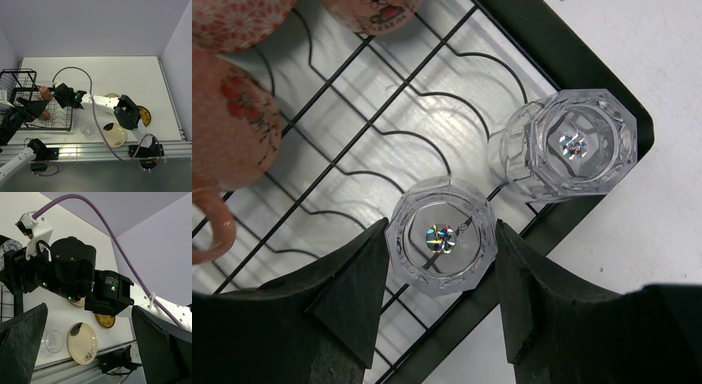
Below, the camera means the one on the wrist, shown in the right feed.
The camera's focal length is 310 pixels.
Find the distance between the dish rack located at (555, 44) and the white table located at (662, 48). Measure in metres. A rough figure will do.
Roughly 0.11 metres

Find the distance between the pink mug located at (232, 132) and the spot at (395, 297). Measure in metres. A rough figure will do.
Roughly 0.15 metres

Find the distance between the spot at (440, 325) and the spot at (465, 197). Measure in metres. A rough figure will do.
Roughly 0.11 metres

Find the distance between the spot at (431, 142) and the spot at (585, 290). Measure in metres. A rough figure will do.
Roughly 0.17 metres

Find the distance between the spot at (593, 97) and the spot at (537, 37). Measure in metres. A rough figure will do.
Roughly 0.07 metres

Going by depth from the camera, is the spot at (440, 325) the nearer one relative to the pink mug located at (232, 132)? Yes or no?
No

